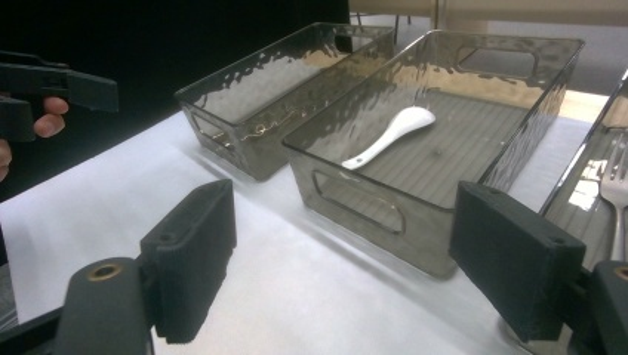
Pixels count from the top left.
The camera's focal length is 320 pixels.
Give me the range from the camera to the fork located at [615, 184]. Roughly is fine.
257mm
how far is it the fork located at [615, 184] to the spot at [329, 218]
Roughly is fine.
233mm
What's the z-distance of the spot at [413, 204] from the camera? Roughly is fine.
193mm
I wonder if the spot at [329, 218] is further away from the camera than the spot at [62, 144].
no
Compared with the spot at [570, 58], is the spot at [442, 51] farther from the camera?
yes
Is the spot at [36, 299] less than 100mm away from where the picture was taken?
no
